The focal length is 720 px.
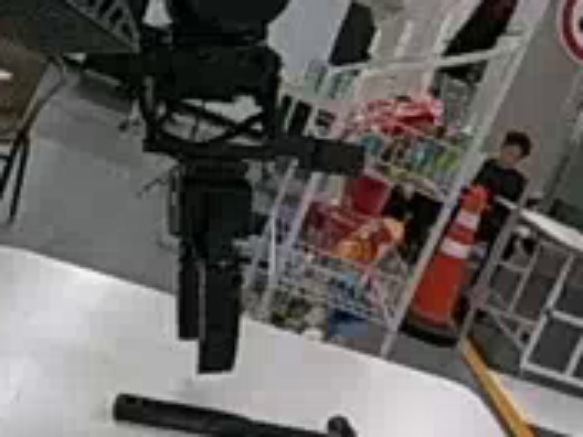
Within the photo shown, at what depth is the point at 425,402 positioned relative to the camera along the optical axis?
0.80 m

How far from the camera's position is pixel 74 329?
2.262ft

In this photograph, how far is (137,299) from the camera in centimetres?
80.9

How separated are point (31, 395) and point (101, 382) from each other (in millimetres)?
62

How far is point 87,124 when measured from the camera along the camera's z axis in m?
5.71

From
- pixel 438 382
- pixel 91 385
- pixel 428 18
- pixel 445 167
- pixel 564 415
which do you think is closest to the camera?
pixel 91 385

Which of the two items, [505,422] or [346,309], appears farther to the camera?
[505,422]

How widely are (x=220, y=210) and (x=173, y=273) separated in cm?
269.6

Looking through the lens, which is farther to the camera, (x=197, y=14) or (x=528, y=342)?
(x=528, y=342)

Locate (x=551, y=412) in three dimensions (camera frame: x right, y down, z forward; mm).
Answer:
(1187, 888, 3119)

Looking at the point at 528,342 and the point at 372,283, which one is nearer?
the point at 372,283

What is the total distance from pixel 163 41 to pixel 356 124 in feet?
2.83

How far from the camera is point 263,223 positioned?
6.715 feet

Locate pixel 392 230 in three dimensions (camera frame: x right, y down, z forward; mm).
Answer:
(229, 26, 1600)

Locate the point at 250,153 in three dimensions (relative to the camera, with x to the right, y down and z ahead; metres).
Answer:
(-0.030, -0.051, 0.584)

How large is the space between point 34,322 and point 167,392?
0.459ft

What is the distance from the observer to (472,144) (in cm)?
131.4

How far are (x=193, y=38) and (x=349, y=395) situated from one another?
0.40 m

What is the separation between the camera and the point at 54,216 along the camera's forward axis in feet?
11.32

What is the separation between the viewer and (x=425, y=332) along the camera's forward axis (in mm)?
3562

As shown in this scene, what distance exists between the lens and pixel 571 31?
3.12m

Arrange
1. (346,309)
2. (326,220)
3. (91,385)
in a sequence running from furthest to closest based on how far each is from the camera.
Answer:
1. (326,220)
2. (346,309)
3. (91,385)

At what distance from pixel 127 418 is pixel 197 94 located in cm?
25.5
